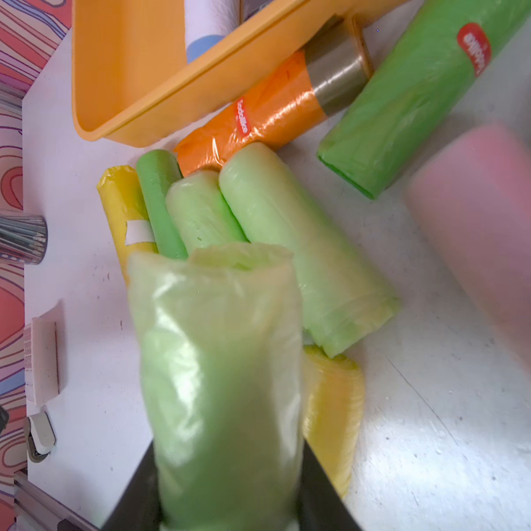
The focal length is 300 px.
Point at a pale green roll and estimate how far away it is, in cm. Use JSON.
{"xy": [350, 303], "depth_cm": 15.7}
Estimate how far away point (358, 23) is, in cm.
18.7
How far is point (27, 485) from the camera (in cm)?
52.8
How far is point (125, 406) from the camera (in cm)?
35.7
